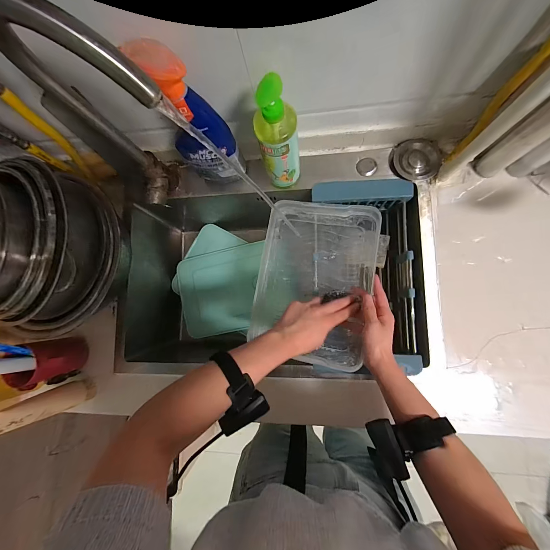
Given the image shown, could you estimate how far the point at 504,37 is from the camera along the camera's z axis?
31.4cm

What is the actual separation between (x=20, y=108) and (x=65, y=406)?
48.4 centimetres

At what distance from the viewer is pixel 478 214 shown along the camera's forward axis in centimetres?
55.9

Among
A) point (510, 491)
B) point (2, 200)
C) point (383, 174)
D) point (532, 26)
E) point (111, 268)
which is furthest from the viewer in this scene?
point (510, 491)

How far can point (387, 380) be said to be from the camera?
0.38 m

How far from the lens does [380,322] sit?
0.41 metres

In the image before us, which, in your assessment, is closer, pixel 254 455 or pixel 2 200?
pixel 2 200

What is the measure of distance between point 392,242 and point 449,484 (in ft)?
1.38

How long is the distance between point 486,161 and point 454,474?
1.627 feet

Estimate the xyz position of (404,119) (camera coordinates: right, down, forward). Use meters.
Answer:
(0.228, -0.274, 0.446)

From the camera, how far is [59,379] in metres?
0.49

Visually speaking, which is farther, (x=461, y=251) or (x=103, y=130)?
(x=461, y=251)

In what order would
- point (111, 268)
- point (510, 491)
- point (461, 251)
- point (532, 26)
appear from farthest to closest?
point (510, 491)
point (461, 251)
point (111, 268)
point (532, 26)

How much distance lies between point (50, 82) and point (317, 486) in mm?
621

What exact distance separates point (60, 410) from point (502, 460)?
1661 millimetres

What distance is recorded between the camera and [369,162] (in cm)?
51.1

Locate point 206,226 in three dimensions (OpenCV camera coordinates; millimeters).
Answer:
(-191, -136, 709)

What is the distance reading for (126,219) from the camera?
21.83 inches

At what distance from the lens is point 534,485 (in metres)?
1.07

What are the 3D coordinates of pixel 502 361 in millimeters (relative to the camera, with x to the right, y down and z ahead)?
(400, 153, 446)

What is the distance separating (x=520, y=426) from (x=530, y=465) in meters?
1.10

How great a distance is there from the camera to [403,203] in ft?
1.71

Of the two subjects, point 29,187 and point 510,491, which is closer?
point 29,187
